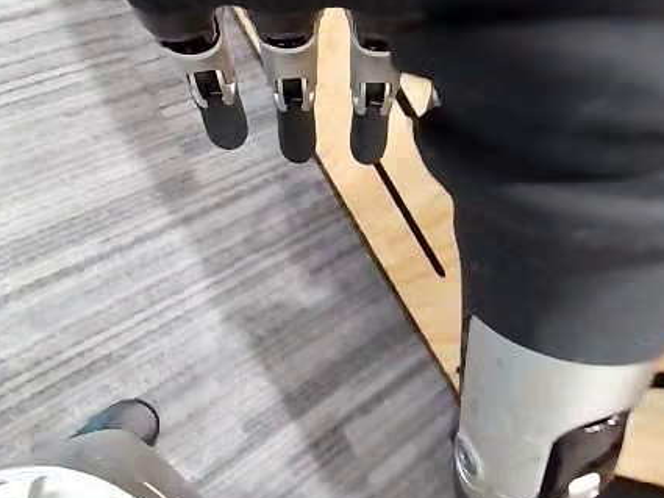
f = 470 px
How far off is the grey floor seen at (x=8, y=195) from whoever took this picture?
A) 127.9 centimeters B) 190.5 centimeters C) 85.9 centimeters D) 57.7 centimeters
D
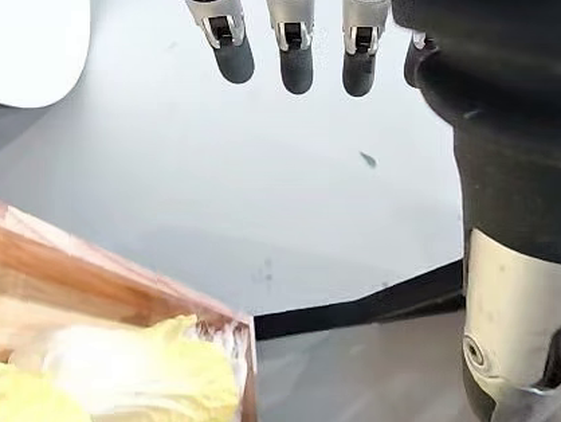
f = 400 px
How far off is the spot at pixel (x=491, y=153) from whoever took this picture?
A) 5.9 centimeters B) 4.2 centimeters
A
